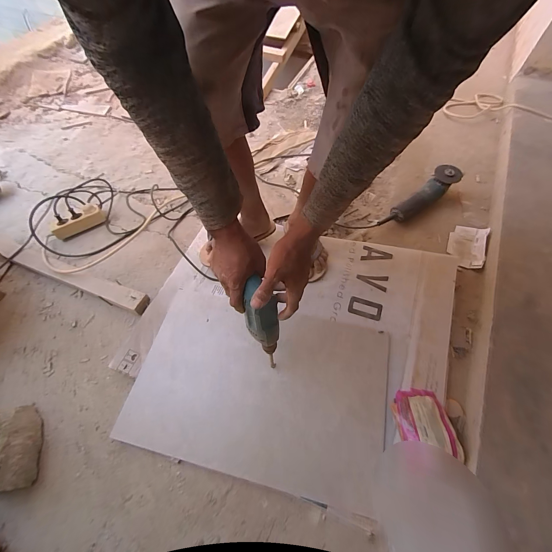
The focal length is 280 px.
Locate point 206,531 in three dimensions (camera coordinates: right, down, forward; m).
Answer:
(-0.138, 0.508, 0.557)

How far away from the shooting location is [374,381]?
664 millimetres

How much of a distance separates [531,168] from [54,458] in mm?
1548

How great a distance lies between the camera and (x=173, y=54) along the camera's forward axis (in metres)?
0.311

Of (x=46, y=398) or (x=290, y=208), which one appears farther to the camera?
(x=290, y=208)

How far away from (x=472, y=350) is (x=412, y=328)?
0.476 feet

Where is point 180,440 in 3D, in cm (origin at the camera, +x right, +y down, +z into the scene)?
(-21.0, 36.2, 61.6)

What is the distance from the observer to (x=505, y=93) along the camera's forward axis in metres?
1.188

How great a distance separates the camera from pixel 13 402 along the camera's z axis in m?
0.697

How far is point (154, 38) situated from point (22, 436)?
0.788 meters

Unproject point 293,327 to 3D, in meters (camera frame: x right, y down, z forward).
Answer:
(0.046, 0.137, 0.752)

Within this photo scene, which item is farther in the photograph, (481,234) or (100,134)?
(100,134)

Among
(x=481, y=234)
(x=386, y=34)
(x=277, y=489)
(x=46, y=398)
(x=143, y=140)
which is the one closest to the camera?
(x=386, y=34)

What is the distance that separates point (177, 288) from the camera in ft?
2.713

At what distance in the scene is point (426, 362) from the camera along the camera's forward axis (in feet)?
2.258

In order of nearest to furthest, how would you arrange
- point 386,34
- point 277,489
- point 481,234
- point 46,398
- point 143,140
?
1. point 386,34
2. point 277,489
3. point 46,398
4. point 481,234
5. point 143,140

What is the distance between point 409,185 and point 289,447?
996mm

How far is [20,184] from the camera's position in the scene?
3.533 ft

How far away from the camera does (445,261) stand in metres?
0.807

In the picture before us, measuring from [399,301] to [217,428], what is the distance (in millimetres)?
565

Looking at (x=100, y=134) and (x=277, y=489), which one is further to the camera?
(x=100, y=134)

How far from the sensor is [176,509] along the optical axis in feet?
1.889

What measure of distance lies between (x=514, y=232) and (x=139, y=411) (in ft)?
3.509
